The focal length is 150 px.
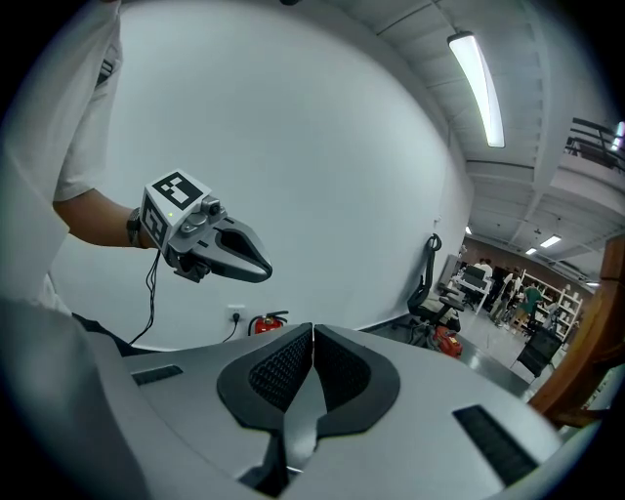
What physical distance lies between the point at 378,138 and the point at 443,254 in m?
2.03

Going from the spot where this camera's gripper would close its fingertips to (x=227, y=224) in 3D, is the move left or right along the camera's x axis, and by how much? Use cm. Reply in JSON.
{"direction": "left", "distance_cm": 13.3}

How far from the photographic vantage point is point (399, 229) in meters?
1.07

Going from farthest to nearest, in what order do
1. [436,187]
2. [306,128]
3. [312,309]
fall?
[436,187]
[312,309]
[306,128]

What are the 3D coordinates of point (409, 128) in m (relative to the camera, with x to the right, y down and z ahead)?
(0.732, -0.938, 0.805)

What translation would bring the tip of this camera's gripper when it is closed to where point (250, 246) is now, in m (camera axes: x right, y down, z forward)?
(-0.094, -0.061, 0.119)

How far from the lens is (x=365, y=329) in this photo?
1.34 m

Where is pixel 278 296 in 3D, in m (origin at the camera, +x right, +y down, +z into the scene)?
(-0.190, 0.248, 0.786)

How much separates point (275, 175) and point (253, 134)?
0.650ft

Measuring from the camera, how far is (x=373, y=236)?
95.8 centimetres

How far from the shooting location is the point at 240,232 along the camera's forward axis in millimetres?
226

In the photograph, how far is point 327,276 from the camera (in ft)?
2.92

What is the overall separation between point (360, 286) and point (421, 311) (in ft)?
2.60

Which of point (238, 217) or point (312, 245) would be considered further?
point (312, 245)

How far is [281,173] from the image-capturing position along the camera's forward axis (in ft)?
1.94

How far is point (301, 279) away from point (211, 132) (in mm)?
810

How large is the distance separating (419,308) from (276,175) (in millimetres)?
1631

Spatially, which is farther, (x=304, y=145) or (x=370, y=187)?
(x=370, y=187)

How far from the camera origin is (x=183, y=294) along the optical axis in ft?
1.81

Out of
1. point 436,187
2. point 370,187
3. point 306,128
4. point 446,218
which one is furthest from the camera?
point 446,218

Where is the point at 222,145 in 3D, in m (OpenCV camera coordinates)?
(-0.356, -0.418, 0.448)

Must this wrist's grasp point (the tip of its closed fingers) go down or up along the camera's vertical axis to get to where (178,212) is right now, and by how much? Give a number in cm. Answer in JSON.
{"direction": "up", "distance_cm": 10.1}

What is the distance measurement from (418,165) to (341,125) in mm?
796

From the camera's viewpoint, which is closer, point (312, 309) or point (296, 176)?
point (296, 176)

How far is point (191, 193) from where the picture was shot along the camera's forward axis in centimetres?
16.3

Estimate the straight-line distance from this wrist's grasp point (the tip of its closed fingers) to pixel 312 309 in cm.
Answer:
87.8

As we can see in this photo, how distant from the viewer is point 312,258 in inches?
31.54
